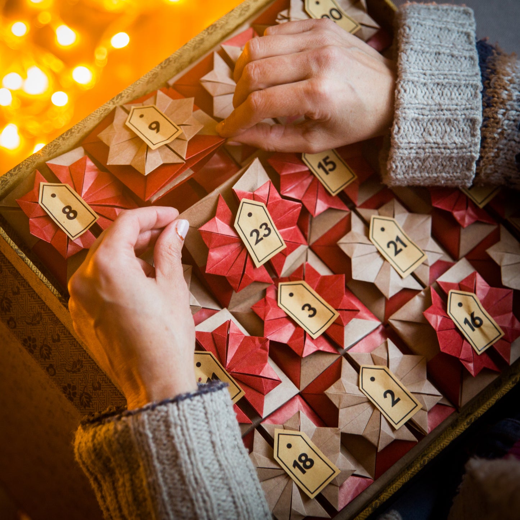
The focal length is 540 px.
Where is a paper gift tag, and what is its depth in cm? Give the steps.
Pixel: (303, 461)
Edges: (275, 429), (325, 485)
Size in the image = √((325 - 275)² + (485 - 429)²) = 75 px
Physical size ≈ 4.8 cm
Distance = focal length · physical size / size in the image = 540 · 4.8 / 75 = 34.6 cm
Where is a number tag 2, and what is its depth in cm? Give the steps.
Pixel: (258, 231)
Edges: (244, 198), (270, 259)
Size in the image = √((270 - 244)² + (259 - 198)²) = 66 px
Physical size ≈ 4.4 cm
Distance = focal length · physical size / size in the image = 540 · 4.4 / 66 = 36.0 cm
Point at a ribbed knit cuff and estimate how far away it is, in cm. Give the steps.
Pixel: (434, 99)
Edges: (432, 184), (439, 5)
Size in the image = √((439 - 432)² + (184 - 5)²) = 179 px
Physical size ≈ 12.7 cm
Distance = focal length · physical size / size in the image = 540 · 12.7 / 179 = 38.3 cm
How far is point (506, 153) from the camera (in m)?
0.388
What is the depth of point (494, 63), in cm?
39.3
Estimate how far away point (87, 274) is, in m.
0.304
